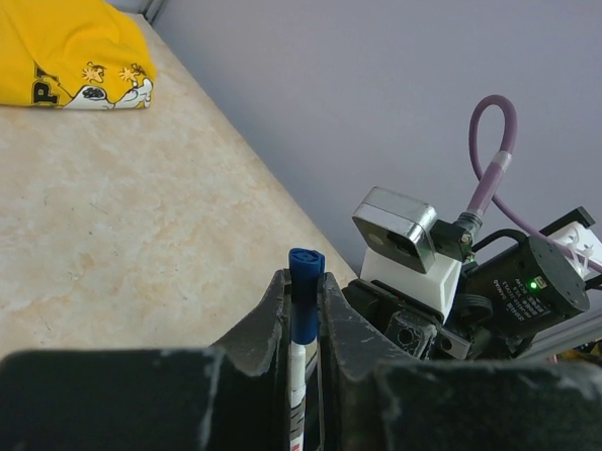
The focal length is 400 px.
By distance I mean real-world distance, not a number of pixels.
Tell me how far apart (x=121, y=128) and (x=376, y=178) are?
1.467 ft

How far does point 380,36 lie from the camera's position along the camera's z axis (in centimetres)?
67.6

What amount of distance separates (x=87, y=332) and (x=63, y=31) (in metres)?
0.410

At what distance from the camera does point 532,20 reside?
0.578m

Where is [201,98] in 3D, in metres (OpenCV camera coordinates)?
(-0.194, -0.249, 0.778)

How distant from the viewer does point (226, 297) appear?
0.535 metres

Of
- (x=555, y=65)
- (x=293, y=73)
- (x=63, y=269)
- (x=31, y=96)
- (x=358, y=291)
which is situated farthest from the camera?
(x=293, y=73)

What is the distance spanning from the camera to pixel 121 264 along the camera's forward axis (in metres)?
0.460

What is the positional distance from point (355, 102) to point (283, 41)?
183 millimetres

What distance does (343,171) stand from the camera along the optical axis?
2.561 feet

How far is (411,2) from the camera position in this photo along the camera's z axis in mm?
640

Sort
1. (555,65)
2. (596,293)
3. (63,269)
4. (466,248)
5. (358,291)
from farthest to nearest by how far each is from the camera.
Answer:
(596,293) → (555,65) → (63,269) → (358,291) → (466,248)

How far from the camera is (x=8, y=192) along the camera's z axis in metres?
0.419

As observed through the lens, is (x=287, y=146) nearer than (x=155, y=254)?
No

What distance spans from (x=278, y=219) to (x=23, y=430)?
0.691 m

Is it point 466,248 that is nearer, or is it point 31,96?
point 466,248

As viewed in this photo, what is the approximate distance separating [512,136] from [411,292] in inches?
4.22

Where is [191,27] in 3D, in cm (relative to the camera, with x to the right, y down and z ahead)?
(-22.9, -41.4, 83.0)

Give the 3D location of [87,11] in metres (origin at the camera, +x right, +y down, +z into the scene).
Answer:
(-0.312, -0.313, 0.579)

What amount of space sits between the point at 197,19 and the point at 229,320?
2.088 ft

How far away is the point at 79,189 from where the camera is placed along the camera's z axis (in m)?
0.479

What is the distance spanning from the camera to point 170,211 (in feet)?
1.826
